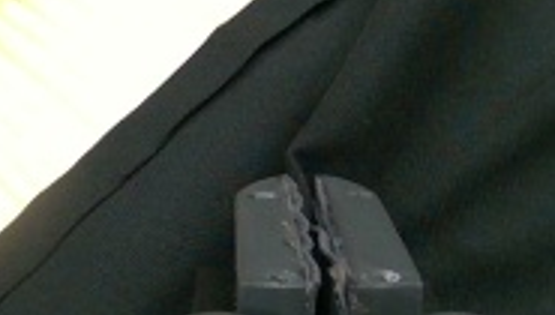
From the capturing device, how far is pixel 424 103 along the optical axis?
154mm

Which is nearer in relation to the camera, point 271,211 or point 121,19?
point 271,211

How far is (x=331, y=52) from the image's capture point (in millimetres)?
168

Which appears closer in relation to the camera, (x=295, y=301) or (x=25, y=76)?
(x=295, y=301)

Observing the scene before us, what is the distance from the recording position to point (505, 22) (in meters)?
0.166

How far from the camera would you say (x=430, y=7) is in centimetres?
16.2

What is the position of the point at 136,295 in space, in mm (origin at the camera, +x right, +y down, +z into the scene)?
(-26, 26, 119)

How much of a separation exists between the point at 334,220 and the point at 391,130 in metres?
0.059

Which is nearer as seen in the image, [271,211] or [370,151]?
[271,211]

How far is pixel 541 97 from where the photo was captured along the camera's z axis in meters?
0.149

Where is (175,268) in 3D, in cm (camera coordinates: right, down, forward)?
(-1.9, 2.1, 12.2)

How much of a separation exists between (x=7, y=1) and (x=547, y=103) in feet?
0.451

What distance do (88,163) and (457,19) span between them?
0.095 metres

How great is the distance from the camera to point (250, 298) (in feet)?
0.254

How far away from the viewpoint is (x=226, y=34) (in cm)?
16.5

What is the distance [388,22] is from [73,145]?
81 millimetres

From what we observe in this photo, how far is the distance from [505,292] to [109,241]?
0.248 feet

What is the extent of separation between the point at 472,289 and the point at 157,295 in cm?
5.8

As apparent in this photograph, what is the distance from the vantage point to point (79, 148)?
14.6 centimetres

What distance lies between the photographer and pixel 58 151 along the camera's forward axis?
5.78 inches

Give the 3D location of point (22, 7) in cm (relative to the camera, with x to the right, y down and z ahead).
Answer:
(-6.8, -4.0, 17.2)
